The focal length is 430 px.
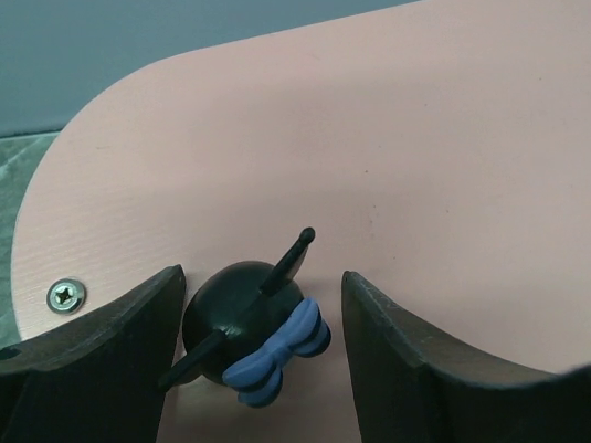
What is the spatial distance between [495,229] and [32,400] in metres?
0.173

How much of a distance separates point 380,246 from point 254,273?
0.225 feet

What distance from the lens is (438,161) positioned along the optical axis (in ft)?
0.616

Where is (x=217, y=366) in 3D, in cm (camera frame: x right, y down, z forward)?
(-2.0, 3.7, 11.0)

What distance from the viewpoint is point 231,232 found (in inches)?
6.49

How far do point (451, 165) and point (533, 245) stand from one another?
4.7 centimetres

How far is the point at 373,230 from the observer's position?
0.173 meters

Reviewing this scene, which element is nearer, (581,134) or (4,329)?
(581,134)

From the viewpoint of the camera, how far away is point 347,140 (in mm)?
185

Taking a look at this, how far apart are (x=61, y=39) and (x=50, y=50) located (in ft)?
0.069

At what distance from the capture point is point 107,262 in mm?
155

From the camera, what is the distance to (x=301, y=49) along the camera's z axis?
0.196 m

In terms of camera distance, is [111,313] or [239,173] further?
[239,173]

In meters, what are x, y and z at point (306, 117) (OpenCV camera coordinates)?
(0.005, -0.044, 0.186)

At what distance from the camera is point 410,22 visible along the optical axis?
0.210 m

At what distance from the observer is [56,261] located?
15.2 centimetres

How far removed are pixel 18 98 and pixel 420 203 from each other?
490mm

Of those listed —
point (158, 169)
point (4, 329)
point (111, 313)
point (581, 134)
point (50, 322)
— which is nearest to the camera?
point (111, 313)

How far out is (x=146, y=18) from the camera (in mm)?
408

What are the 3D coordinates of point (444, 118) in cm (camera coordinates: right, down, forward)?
(6.6, -4.6, 19.5)

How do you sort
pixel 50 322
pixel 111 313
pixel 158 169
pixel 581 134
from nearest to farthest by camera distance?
pixel 111 313 → pixel 50 322 → pixel 158 169 → pixel 581 134

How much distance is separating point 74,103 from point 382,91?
0.443 m

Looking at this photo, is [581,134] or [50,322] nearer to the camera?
[50,322]
